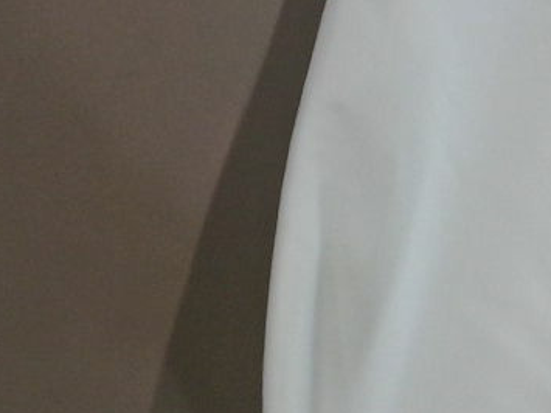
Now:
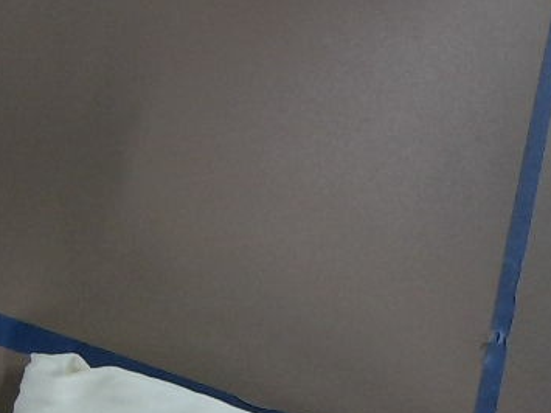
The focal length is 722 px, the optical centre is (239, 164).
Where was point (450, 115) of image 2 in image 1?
out of view
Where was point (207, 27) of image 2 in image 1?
out of view
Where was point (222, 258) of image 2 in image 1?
out of view
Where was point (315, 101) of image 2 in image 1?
out of view
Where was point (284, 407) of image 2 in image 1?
out of view
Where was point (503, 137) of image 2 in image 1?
out of view
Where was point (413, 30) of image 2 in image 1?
out of view
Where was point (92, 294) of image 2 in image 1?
out of view
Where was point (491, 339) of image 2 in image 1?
out of view
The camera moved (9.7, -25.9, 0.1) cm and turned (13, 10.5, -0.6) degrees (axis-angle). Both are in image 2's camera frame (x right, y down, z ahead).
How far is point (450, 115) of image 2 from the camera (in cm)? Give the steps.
In image 1: out of view, so can't triangulate
Depth by eye ≈ 31.9 cm
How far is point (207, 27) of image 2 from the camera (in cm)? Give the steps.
In image 1: out of view, so can't triangulate
Depth by eye ≈ 29.4 cm
